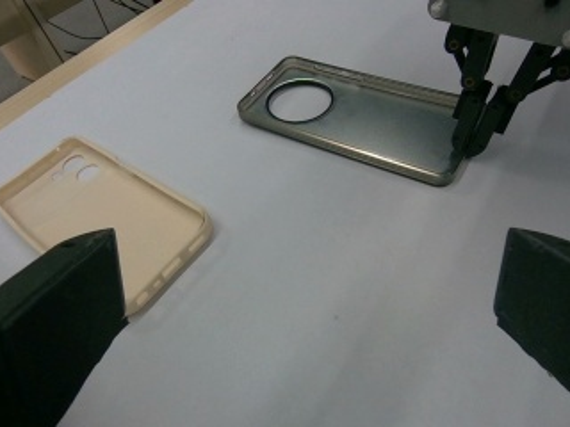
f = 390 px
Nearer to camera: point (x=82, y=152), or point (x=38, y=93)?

point (x=82, y=152)

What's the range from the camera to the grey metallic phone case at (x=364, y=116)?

about 0.29 m

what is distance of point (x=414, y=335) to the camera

about 0.18 m

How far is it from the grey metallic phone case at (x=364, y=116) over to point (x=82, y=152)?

about 0.22 m

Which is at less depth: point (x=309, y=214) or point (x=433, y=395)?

point (x=433, y=395)

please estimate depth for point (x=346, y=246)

about 0.22 m

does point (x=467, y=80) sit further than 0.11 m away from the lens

yep

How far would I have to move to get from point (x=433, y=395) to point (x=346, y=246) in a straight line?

about 0.09 m

